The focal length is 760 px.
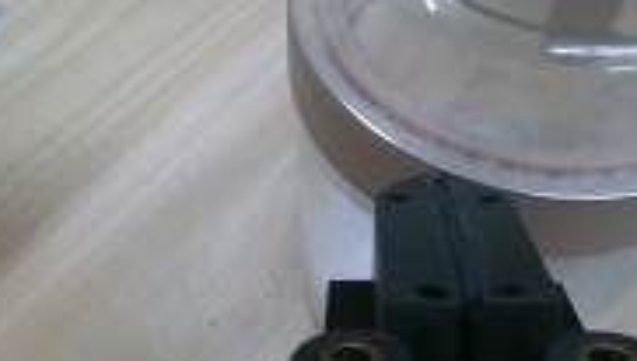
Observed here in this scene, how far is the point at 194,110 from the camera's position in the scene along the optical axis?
229 mm

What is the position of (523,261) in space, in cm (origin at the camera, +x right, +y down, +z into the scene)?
(2.4, 1.0, 8.8)

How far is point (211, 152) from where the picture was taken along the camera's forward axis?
22.0cm

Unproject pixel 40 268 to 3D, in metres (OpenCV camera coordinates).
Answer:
(-0.071, 0.023, 0.199)

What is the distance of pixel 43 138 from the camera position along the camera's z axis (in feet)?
0.733

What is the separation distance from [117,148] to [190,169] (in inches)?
0.88

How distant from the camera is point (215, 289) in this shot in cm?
19.5

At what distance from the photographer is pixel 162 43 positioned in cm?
24.4

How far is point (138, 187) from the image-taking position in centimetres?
21.3

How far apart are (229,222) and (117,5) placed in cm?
9.2

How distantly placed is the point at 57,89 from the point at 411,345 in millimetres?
180

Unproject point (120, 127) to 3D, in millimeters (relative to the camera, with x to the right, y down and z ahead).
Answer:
(-56, -15, 225)

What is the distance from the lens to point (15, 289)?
19.5 centimetres

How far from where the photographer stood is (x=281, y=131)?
0.735 feet

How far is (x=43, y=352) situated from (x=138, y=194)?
0.049 m

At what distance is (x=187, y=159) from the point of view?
0.717 feet
